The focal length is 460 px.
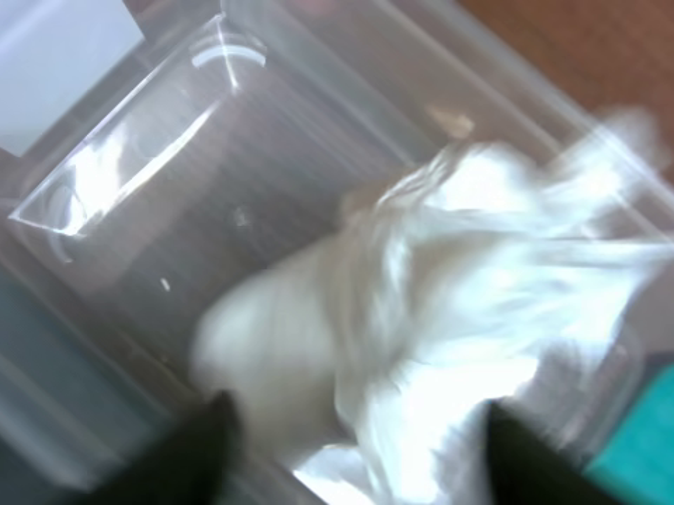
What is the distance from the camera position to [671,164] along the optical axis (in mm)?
263

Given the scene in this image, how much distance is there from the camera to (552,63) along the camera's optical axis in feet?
0.873

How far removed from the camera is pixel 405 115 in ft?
0.831

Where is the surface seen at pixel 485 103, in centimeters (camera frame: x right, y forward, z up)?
(8.4, 25.4, 8.5)

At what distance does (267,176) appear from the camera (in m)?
0.244

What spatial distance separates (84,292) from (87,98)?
3.74 inches

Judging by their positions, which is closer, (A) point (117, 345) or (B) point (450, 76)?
(A) point (117, 345)

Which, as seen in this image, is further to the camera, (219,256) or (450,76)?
(450,76)

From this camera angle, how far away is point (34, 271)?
0.230 m

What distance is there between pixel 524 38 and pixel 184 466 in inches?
11.25

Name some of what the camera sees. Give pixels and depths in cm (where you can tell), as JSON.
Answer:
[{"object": "napkin", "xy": [469, 281]}, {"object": "tub", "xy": [118, 167], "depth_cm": 23.9}]

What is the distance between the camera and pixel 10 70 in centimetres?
18.4

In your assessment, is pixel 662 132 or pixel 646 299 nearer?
pixel 646 299

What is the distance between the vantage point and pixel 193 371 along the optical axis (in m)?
0.229

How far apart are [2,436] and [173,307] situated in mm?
97

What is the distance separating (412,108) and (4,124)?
0.192 m

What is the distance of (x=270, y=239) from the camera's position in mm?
239

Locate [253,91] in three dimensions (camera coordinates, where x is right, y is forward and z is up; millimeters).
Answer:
(-45, 250, 87)
